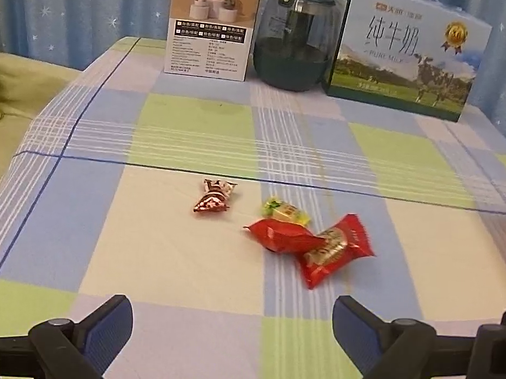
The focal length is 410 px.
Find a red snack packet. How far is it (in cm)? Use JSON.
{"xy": [347, 243], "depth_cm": 32.9}
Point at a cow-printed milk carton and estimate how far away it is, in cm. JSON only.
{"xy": [407, 51], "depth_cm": 60.4}
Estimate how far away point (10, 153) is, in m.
0.947
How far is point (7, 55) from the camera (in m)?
1.067
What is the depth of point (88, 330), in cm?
10.0
